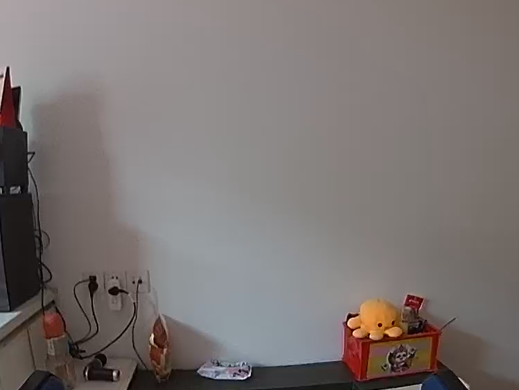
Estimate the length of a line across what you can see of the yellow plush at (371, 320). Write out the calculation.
True span ≈ 18.2 cm
Opposite edges: (347, 324), (398, 316)
Apparent span = √((398 - 347)² + (324 - 316)²) = 52 px
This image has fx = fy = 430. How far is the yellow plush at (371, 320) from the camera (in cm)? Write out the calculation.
Depth = focal length × true span / apparent span = 430 × 18.2 / 52 = 150.5 cm
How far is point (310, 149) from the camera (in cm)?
151.4
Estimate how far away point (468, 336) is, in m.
1.65
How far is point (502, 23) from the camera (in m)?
1.50
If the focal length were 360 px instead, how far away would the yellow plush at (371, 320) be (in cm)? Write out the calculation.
Depth = focal length × true span / apparent span = 360 × 18.2 / 52 = 126.0 cm
